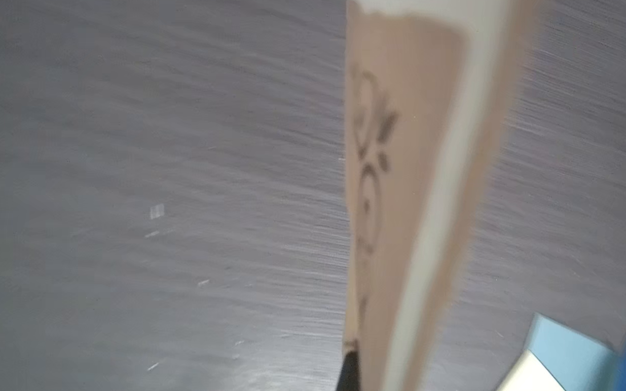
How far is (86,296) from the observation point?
29.8 centimetres

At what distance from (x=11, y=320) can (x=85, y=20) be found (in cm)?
22.0

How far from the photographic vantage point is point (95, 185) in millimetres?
295

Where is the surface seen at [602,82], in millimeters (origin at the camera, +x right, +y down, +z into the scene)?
(323, -118, 330)

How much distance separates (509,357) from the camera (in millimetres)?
330

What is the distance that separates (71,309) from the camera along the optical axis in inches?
11.73

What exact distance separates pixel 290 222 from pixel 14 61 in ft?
0.772

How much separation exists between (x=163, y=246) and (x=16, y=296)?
0.103 m

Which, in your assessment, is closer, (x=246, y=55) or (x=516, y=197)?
(x=246, y=55)

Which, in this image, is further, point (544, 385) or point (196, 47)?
point (544, 385)

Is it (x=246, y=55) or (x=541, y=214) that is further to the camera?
(x=541, y=214)

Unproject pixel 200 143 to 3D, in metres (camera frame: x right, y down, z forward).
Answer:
(-0.091, -0.042, 0.300)

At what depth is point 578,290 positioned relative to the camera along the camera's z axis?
13.12 inches

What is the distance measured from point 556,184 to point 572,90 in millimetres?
98

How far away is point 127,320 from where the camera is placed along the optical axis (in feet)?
0.991

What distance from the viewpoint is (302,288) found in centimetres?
31.3

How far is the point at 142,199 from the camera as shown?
0.980 feet

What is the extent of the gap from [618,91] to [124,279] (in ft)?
1.712

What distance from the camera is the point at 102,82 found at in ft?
0.959

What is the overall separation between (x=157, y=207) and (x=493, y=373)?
1.144 feet

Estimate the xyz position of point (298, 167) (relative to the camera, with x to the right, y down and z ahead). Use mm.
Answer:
(-10, -24, 308)
